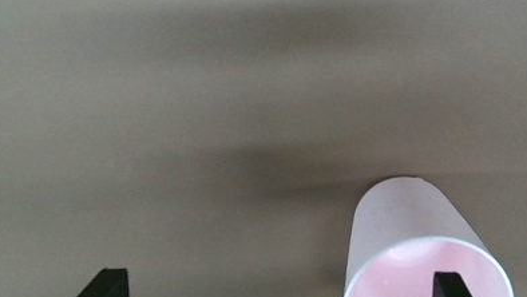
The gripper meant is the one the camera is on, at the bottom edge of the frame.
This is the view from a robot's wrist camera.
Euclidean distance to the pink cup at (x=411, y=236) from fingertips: 3.1 in.
